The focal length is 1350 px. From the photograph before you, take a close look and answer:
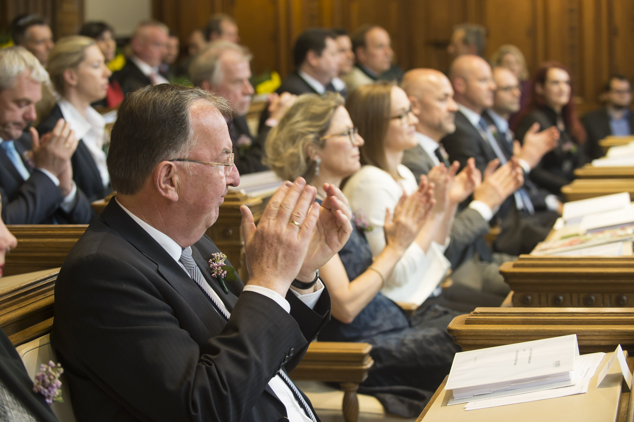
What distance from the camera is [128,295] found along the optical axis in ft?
7.69

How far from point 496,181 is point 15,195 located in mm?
2480

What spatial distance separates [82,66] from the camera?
6617mm

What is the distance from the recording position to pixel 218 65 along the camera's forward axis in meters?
8.19

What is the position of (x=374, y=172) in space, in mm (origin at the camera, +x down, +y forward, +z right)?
(-155, 5410, 230)

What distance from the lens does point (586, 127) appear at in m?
14.5

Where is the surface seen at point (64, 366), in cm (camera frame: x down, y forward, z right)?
(29, 250, -47)

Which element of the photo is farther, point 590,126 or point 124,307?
point 590,126

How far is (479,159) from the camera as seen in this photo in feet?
27.9

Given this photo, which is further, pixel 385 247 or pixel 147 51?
pixel 147 51

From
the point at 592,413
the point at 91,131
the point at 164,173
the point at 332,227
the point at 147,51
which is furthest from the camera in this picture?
the point at 147,51

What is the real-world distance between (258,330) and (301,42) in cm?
815

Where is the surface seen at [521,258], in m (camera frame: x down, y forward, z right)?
(0.13, 3.70, 0.56)

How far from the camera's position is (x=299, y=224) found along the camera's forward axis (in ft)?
8.63

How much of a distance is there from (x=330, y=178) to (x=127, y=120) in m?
2.39

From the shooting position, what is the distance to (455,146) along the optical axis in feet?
28.1

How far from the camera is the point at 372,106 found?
5.95 m

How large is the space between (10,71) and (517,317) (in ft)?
9.50

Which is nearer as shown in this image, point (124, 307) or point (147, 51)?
point (124, 307)

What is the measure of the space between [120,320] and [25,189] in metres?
2.61

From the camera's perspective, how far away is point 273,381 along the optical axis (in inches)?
112

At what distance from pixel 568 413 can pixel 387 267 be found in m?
2.27

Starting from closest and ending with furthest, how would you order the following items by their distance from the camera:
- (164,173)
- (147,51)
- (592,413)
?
(592,413) → (164,173) → (147,51)
